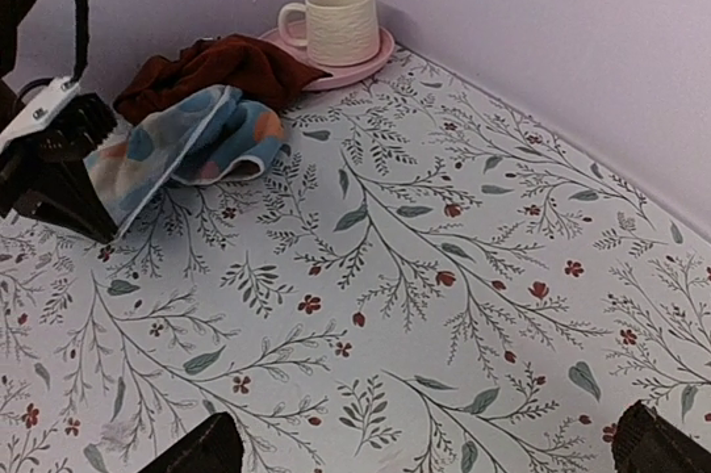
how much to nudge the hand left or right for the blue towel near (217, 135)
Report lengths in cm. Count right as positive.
-20.3
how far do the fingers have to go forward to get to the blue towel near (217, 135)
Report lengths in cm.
34.1
